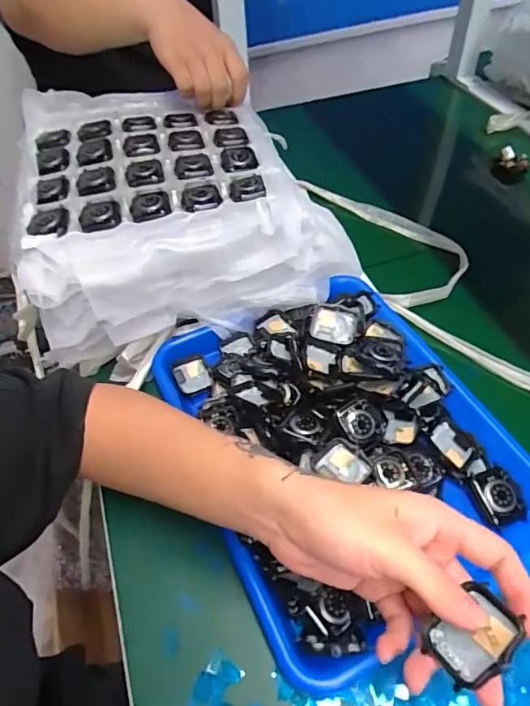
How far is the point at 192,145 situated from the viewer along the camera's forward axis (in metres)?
0.556

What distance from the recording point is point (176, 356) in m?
0.507

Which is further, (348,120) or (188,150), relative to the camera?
(348,120)

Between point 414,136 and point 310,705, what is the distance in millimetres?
1025

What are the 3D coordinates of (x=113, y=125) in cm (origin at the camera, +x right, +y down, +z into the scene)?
(-17.9, -26.9, 58.5)

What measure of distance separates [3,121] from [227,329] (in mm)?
1036

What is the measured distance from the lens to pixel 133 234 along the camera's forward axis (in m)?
0.468

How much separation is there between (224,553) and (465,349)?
311 millimetres

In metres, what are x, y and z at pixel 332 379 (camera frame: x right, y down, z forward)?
(0.060, 0.023, 0.440)

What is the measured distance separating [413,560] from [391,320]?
12.03 inches

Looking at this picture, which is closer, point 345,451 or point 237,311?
point 345,451

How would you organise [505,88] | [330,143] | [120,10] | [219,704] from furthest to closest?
[330,143] → [505,88] → [120,10] → [219,704]

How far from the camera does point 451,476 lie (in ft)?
1.352

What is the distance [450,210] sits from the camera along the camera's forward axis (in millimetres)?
1125

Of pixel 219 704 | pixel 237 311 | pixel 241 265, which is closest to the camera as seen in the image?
pixel 219 704

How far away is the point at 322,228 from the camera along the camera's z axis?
0.548 metres

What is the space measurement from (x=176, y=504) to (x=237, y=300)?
0.233 meters

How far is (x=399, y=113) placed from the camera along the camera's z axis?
3.263 ft

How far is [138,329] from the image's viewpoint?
1.635 ft

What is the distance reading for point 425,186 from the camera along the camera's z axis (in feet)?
3.664

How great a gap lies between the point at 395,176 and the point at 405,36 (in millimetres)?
705

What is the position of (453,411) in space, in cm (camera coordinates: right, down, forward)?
(16.8, 5.2, 44.0)

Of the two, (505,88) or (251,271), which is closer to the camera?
(251,271)
